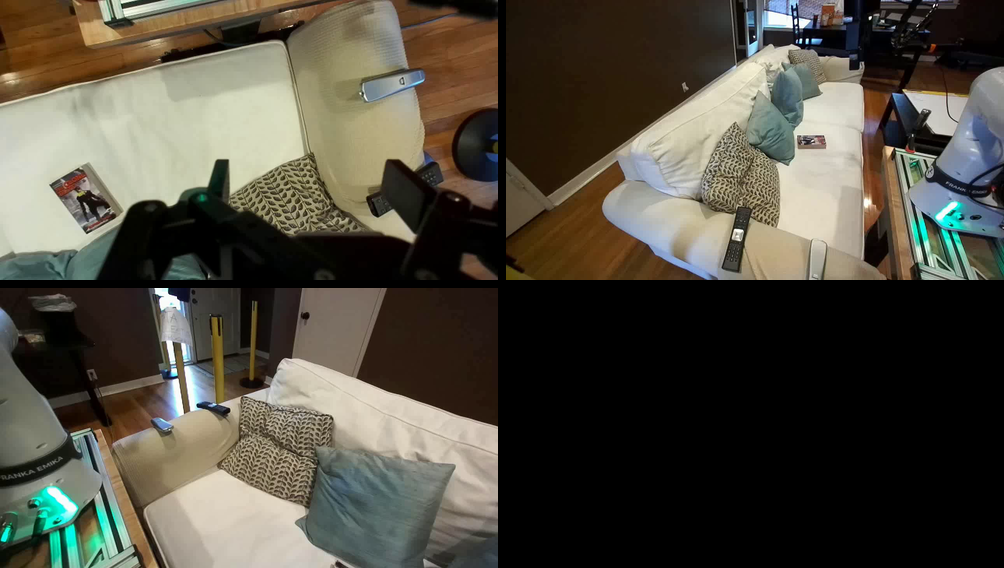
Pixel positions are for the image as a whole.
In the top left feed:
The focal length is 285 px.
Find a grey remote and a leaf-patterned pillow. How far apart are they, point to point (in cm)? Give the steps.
Grey remote: at (392, 84), depth ≈ 61.3 cm
Leaf-patterned pillow: at (288, 195), depth ≈ 76.0 cm
Difference across the image ≈ 33.4 cm
Depth difference = 76.0 - 61.3 = 14.7 cm
Distance = √(difference across the image² + depth difference²) = √(33.4² + 14.7²) = 36.5 cm
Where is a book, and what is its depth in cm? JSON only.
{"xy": [87, 199], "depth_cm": 80.0}
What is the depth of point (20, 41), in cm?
120.6
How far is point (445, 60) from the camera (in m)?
1.266
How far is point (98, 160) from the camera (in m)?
0.797
